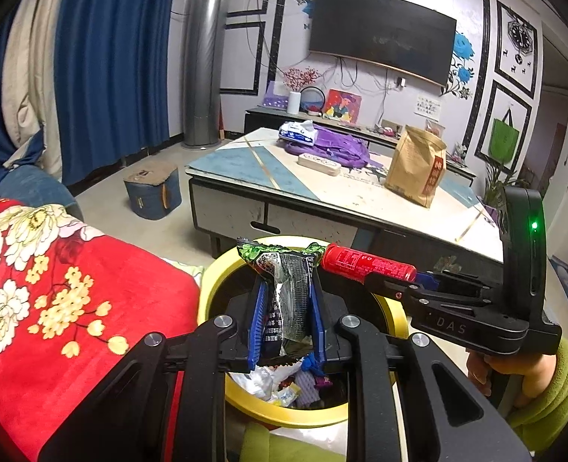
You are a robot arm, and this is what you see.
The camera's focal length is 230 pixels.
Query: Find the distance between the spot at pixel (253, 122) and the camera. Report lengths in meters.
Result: 1.720 meters.
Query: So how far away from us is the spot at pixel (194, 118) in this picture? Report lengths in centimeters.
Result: 191.3 centimeters.
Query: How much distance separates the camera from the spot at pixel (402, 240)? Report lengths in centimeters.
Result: 61.1 centimeters.
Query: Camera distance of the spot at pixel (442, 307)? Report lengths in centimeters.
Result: 11.4 centimeters.
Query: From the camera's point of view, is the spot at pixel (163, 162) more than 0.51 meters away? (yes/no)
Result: Yes.
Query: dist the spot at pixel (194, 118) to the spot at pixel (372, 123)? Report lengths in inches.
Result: 65.5 inches.
